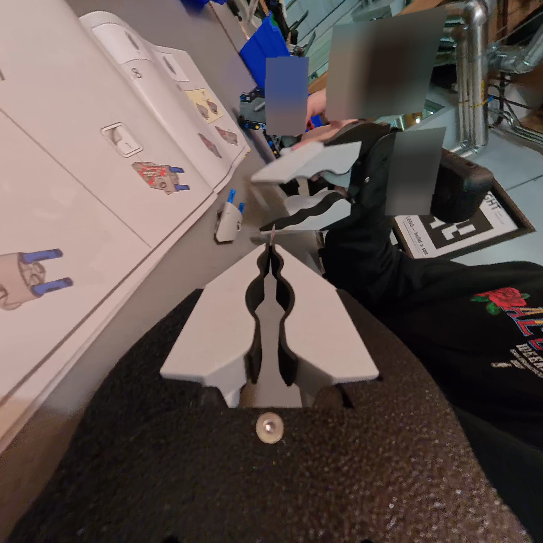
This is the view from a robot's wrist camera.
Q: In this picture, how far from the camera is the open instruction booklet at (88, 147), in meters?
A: Looks like 0.112 meters.
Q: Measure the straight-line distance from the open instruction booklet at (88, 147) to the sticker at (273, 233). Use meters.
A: ~0.139 meters
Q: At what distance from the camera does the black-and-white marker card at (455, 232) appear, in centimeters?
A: About 73.4 centimeters.
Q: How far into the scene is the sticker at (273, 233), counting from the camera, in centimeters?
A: Estimated at 21.3 centimeters.
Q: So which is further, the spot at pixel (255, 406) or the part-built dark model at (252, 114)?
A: My answer is the part-built dark model at (252, 114).
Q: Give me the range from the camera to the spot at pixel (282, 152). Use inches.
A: That's 8.8 inches.
